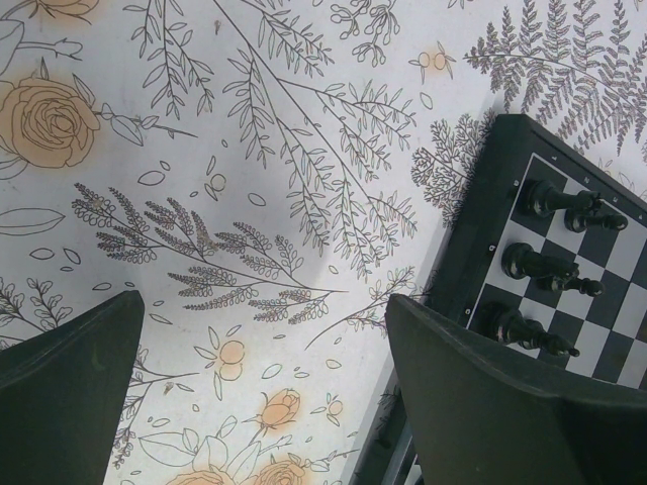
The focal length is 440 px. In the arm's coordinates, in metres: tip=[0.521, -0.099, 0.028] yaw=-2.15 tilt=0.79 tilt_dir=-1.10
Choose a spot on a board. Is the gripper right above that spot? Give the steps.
Board: at (639, 258)
Spot straight below the gripper: (240, 285)
Error right in the image ~ 0.251 m
Error up in the image ~ -0.010 m, after correcting for the viewing angle (in raw pixels, the point is above the landing spot)
Image right, in the arm's axes = (cos(yaw), sin(yaw)) = (cos(-2.15), sin(-2.15)) = (-0.547, -0.837)
Image up, in the arm's axes = (-sin(yaw), cos(yaw)) = (0.837, -0.547)
Move = error right * image right + error up * image up = 0.251 * (-0.547, -0.837) + (-0.010) * (0.837, -0.547) = (-0.146, -0.205) m
Target = tip + move = (0.521, -0.099) + (-0.146, -0.205) = (0.375, -0.304) m
Length of the move = sqrt((-0.146)**2 + (-0.205)**2) = 0.252 m
Lined up (within 0.02 m)? 0.252 >= 0.02, so no
